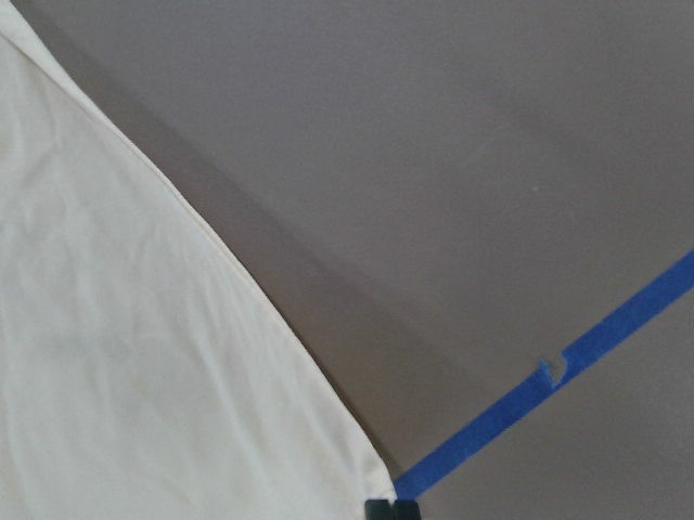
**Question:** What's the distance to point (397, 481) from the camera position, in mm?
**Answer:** 193

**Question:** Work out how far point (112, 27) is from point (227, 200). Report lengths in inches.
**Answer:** 3.7

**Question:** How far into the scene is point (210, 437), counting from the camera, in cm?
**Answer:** 20.6

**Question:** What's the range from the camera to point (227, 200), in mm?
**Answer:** 206

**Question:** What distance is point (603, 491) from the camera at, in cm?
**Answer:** 18.0

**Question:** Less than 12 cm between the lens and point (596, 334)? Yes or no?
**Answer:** no

